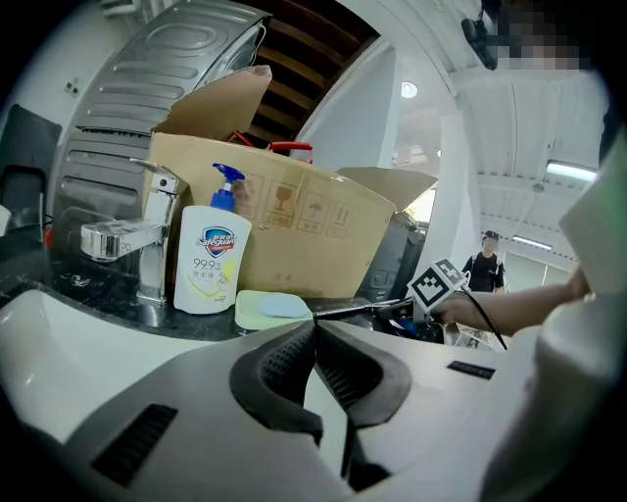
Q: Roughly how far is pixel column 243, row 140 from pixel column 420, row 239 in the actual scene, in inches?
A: The 3D distance between pixel column 243, row 140 and pixel column 420, row 239 comes to 67.3 inches.
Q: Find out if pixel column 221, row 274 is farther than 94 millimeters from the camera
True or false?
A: true
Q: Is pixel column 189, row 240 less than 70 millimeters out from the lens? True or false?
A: false
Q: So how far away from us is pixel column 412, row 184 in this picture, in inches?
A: Measured from the camera, pixel column 412, row 184 is 16.9 inches away.
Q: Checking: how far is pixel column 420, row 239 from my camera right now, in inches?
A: Seen from the camera, pixel column 420, row 239 lies at a depth of 54.3 inches.
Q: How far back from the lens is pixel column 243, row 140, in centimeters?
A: Pixel column 243, row 140 lies at roughly 46.1 centimeters from the camera.
